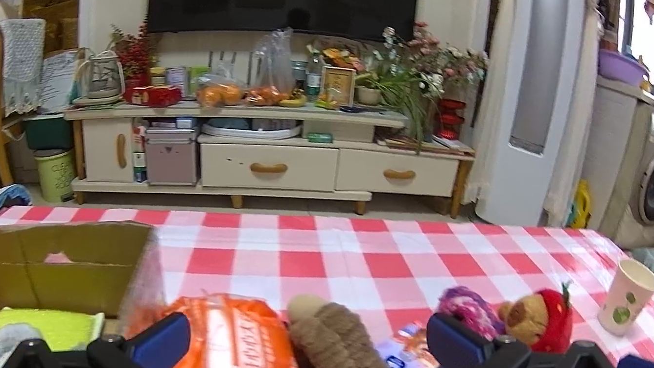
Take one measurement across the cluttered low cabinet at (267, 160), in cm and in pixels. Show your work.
Physical size ≈ 32.4 cm
Opposite edges: (266, 195), (269, 107)
Size in the image = √((269 − 266)² + (195 − 107)²) = 88 px
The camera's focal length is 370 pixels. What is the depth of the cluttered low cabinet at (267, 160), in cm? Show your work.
Depth = focal length × physical size / size in the image = 370 × 32.4 / 88 = 136.2 cm
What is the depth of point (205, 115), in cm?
121.4
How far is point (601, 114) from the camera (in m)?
1.338
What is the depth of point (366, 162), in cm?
133.5
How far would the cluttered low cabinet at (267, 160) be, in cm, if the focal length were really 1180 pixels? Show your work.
Depth = focal length × physical size / size in the image = 1180 × 32.4 / 88 = 434.5 cm
